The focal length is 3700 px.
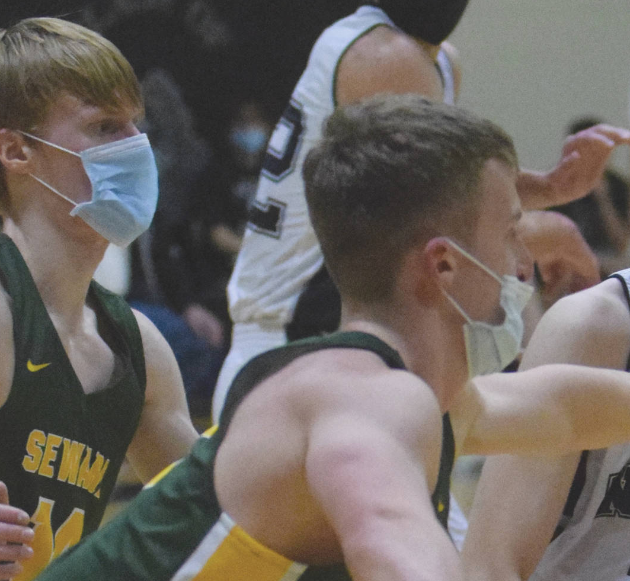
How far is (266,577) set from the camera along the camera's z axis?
4.04 m

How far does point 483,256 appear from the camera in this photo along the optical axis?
4246 mm

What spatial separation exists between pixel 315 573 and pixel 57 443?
5.23 feet

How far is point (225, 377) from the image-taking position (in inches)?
349

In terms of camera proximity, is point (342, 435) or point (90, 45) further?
point (90, 45)

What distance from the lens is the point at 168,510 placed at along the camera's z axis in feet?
13.6

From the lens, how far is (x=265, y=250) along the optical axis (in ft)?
29.9

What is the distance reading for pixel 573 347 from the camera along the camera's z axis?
17.9 ft

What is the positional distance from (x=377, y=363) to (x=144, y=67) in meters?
19.3

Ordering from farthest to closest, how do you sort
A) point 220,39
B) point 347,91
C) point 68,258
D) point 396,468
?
point 220,39
point 347,91
point 68,258
point 396,468

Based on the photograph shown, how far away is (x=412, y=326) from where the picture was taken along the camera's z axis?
13.8ft

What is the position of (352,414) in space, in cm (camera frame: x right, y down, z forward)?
(4, 13, 378)

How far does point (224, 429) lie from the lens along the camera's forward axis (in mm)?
4101

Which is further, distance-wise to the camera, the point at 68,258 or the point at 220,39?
the point at 220,39

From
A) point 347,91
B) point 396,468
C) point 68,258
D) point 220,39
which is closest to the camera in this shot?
point 396,468

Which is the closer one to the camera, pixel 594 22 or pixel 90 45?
pixel 90 45

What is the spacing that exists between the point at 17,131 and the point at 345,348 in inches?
80.6

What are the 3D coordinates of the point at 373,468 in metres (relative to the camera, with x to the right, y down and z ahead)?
(0.06, 0.18, 3.65)

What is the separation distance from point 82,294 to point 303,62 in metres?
18.1

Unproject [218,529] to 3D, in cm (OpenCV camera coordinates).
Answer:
(-11, 26, 404)

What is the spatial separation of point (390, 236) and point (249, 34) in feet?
64.3

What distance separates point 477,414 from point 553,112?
20616 mm

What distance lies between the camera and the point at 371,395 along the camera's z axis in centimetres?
382
